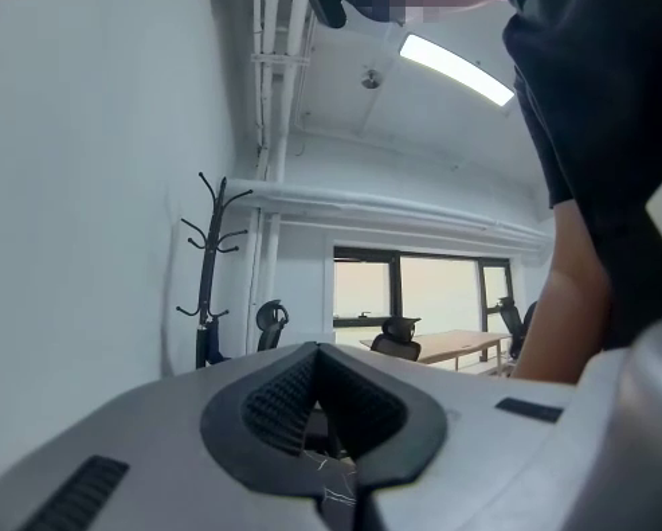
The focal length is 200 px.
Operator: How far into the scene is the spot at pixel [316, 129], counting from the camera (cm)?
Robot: 222.2 cm.
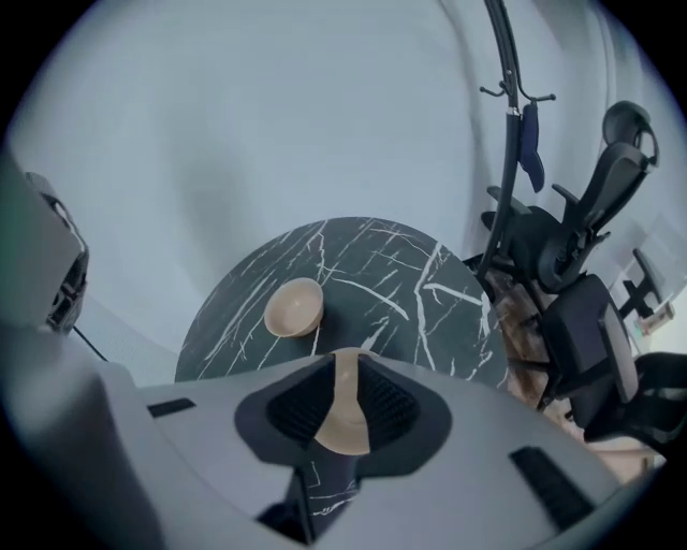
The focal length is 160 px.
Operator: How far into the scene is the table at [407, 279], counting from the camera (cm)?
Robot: 29.8 cm.
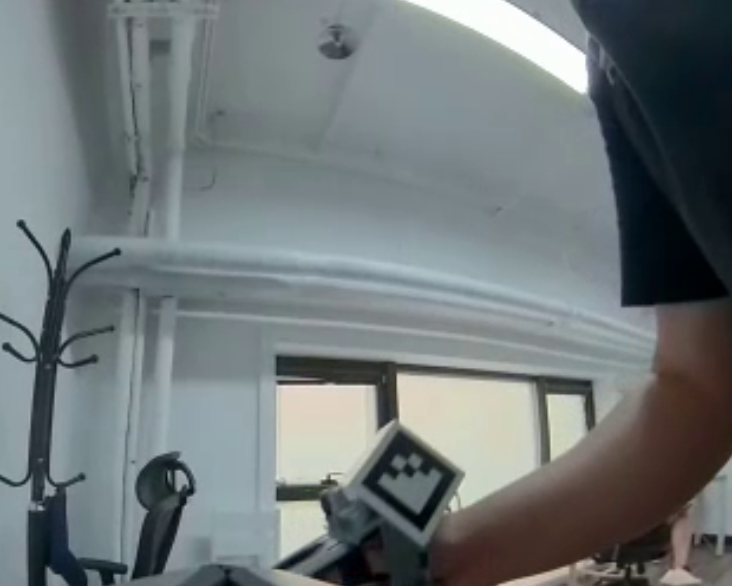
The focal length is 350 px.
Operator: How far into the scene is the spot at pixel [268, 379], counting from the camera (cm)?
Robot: 201.6 cm.
